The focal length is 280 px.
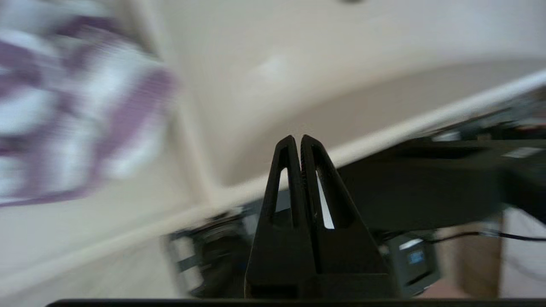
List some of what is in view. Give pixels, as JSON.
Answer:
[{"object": "towel", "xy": [72, 114]}]

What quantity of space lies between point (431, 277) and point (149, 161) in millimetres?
527

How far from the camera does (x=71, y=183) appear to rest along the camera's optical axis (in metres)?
0.220

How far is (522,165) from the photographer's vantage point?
0.286 meters

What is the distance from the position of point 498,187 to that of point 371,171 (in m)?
0.137

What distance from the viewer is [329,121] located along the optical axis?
356 millimetres

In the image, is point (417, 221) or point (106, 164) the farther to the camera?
point (417, 221)

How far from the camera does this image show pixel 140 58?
0.679 ft

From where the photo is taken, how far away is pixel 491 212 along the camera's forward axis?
290mm

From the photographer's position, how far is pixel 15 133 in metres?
0.202

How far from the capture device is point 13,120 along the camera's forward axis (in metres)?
0.199

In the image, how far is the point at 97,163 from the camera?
21.2cm

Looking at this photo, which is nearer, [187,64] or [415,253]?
[187,64]

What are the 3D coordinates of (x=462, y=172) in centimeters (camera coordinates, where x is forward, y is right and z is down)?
(30.5, 21.0, 1.7)

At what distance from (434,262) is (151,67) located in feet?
1.831

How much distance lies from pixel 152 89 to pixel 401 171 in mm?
299

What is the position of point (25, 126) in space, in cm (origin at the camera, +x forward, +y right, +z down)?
(20.2, -18.2, -2.3)

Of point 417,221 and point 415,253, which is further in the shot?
point 415,253
